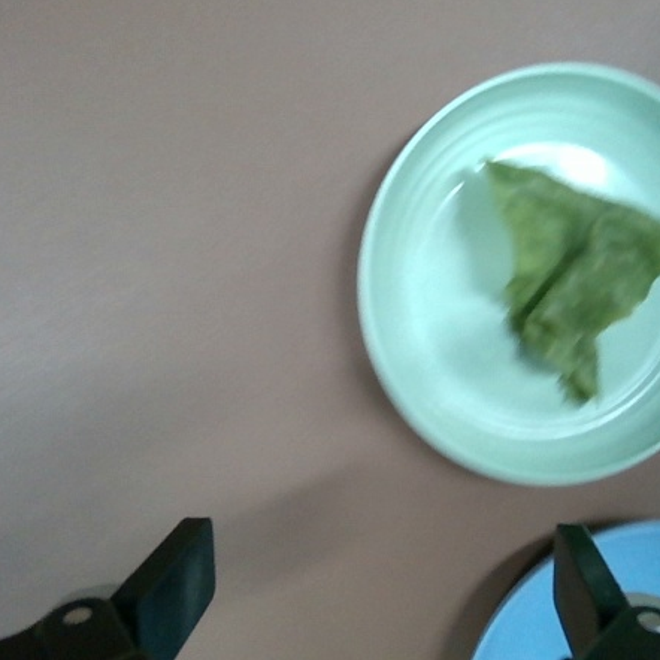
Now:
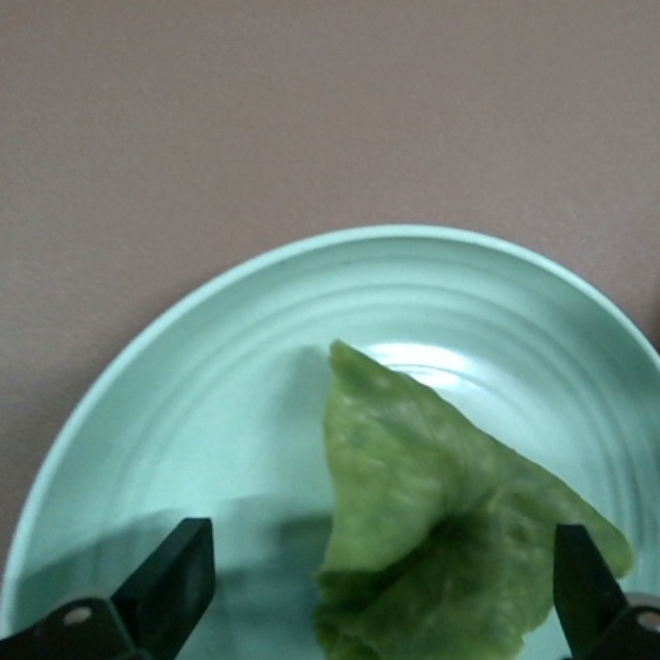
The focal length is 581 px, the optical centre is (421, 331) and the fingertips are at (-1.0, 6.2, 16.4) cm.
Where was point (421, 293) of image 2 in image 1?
[523, 114]
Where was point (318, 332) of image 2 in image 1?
[470, 154]
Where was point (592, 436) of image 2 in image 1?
[652, 175]
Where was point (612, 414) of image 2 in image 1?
out of view
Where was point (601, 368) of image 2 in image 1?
[650, 129]
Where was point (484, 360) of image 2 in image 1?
[572, 143]
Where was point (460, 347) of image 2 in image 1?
[555, 139]
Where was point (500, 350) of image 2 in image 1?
[581, 134]
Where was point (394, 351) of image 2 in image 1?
[517, 153]
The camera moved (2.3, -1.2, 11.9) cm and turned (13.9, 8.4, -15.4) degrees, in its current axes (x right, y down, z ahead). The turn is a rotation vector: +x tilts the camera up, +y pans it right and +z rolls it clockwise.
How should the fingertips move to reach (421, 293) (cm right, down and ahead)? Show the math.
In image 1: (523, 114)
Lens distortion: small
Without the rotation = (523, 114) rotated by (-13.9, -8.4, 15.4) degrees = (466, 286)
Disparity in x = 466 - 421 = 45 px
Pixels from centre = 466 - 421 = 45 px
Depth = (focal length × move right - pixels from centre × move ahead) / disparity = (581 × 2.3 - 45 × 11.9) / 45 = (1336.3 - 535.5) / 45 = 800.8 / 45 = 17.8 cm
Right of the camera = (x - centre x) × depth / focal length = (421 - 421) × 17.8 / 581 = 0.0 cm
Down from the camera = (y - centre y) × depth / focal length = (293 - 331) × 17.8 / 581 = -1.2 cm
From the fingertips = (right, down, depth) - fingertips = (0.0, -1.2, 17.8) - (-1.0, 6.2, 16.4) = (1.0, -7.4, 1.4) cm
Would the fingertips close on that exact spot? no
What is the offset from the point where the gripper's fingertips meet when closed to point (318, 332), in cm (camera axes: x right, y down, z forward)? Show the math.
In image 1: (470, 154)
Lens distortion: small
Without the rotation = (470, 154) rotated by (-13.9, -8.4, 15.4) degrees = (410, 306)
Disparity in x = 410 - 318 = 92 px
Pixels from centre = 410 - 421 = -11 px
Depth = (focal length × move right - pixels from centre × move ahead) / disparity = (581 × 2.3 - (-11) × 11.9) / 92 = (1336.3 - (-130.9)) / 92 = 1467.2 / 92 = 15.9 cm
Right of the camera = (x - centre x) × depth / focal length = (318 - 421) × 15.9 / 581 = -2.8 cm
Down from the camera = (y - centre y) × depth / focal length = (332 - 331) × 15.9 / 581 = 0.0 cm
From the fingertips = (right, down, depth) - fingertips = (-2.8, 0.0, 15.9) - (-1.0, 6.2, 16.4) = (-1.8, -6.2, -0.5) cm
Would the fingertips close on that exact spot? no
